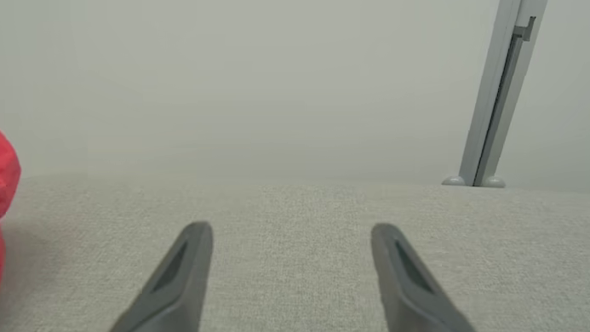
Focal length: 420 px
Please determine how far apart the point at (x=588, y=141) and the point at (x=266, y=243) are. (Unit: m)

0.65

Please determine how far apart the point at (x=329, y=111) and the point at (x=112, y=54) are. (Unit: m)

0.37

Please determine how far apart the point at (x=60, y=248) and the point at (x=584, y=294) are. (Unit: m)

0.38

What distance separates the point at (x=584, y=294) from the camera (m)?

0.27

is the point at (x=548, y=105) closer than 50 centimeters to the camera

No.

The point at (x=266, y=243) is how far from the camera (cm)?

33

